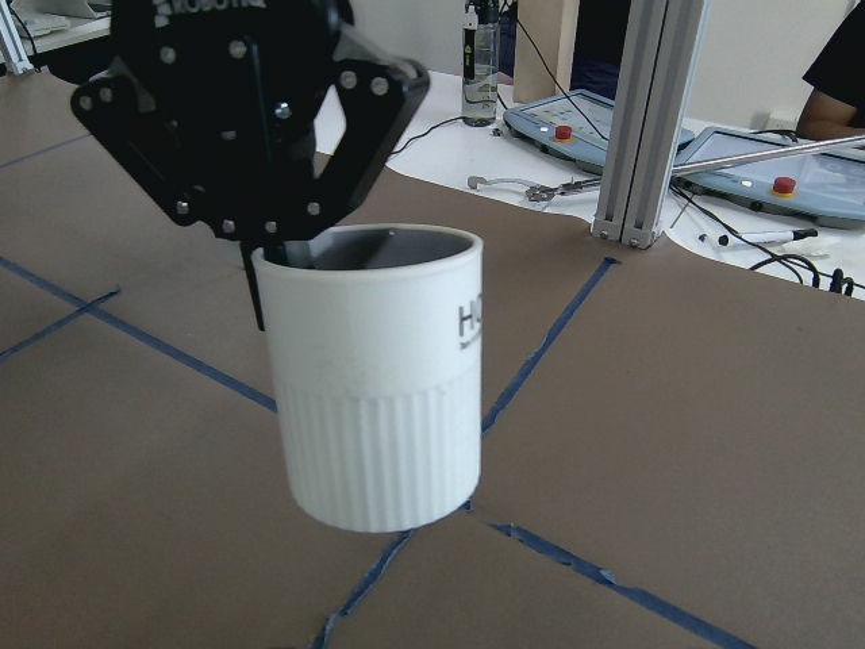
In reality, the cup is 7.1 cm wide.
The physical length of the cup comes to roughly 11.2 cm.
